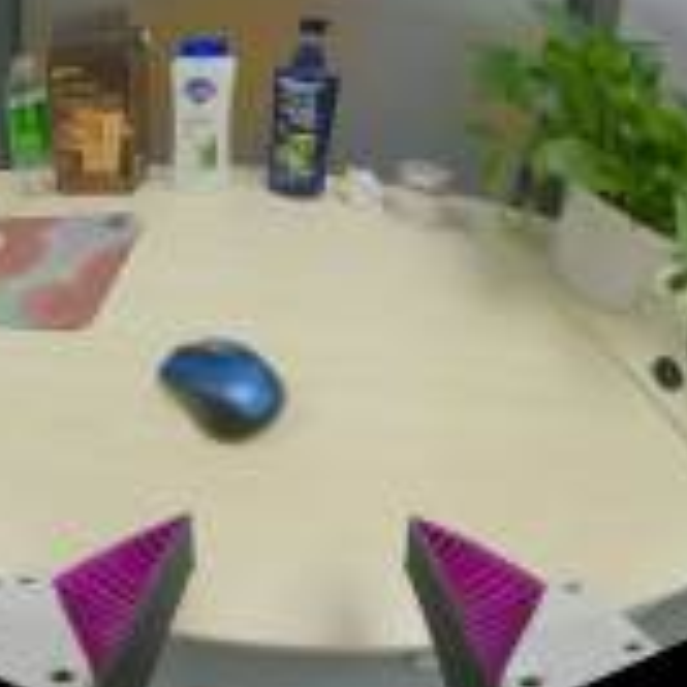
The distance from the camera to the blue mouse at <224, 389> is 0.274 m.
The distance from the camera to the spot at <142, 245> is 0.438 m.
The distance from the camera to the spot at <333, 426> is 0.309 m.
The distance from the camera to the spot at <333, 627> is 0.205 m.
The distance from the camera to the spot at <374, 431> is 0.312 m.
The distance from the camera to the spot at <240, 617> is 0.201 m.
